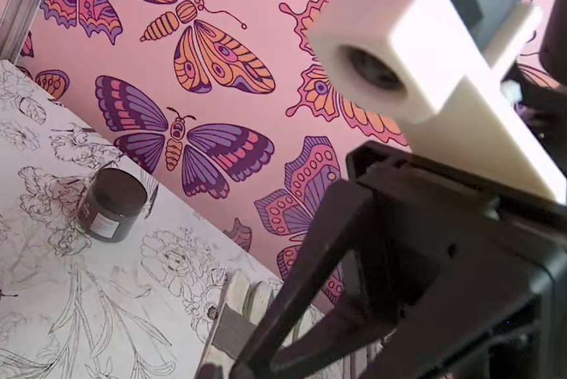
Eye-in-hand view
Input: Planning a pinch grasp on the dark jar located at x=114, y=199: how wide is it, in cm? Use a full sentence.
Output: The width across the dark jar located at x=114, y=199 works out to 6.9 cm.
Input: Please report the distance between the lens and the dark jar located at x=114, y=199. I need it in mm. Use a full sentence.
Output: The distance between the lens and the dark jar located at x=114, y=199 is 538 mm.
